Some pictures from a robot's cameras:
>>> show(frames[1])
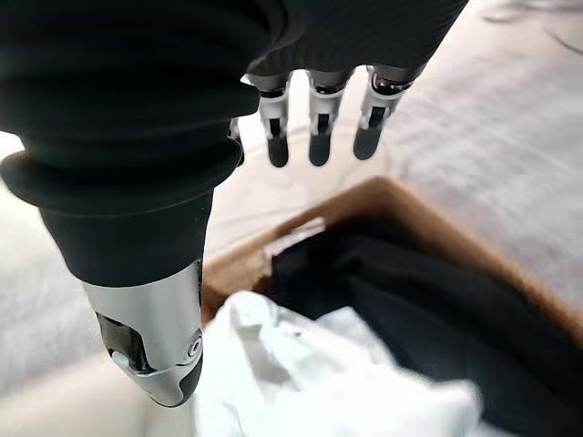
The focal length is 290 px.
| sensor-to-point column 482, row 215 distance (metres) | 0.54 |
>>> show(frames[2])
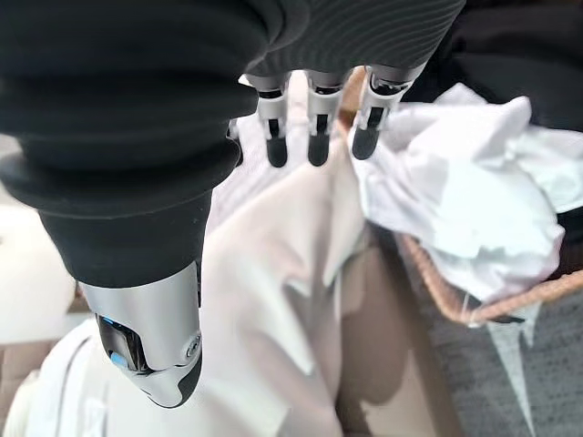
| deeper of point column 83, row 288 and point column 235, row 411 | point column 235, row 411 |
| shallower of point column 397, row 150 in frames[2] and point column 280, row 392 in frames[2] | point column 280, row 392 in frames[2] |
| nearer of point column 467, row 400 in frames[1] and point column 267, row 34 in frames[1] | point column 267, row 34 in frames[1] |
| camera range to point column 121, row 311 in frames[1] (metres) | 0.06 |
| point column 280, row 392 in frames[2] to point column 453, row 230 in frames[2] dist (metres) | 0.27 |
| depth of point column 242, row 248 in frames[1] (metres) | 0.37 |
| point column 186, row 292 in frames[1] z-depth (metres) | 0.07 |
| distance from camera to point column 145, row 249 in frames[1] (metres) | 0.06 |
